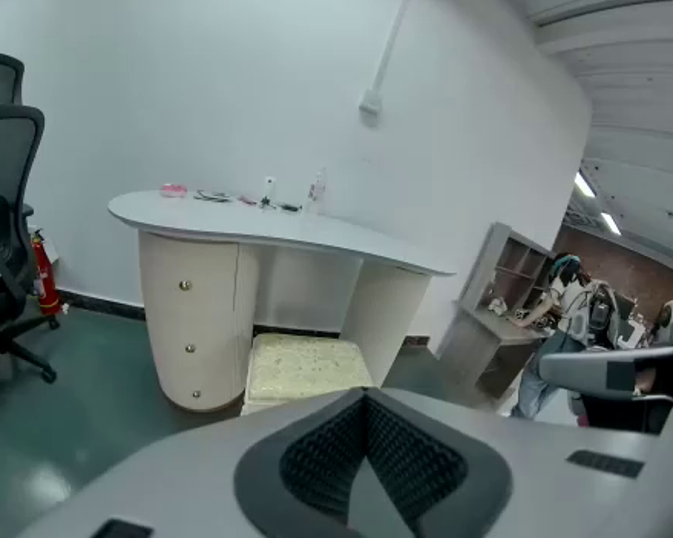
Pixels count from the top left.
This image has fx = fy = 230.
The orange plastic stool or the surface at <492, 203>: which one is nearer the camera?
no orange plastic stool in view

So how far is the surface at <350, 200> from the surface at <436, 71> (cm)? Roughly is fine. Leave out the unit.
81

Please give distance of the surface at <482, 104> from the stool near <305, 365>. (in cm) Roughly is fine. Leave out the unit.
154

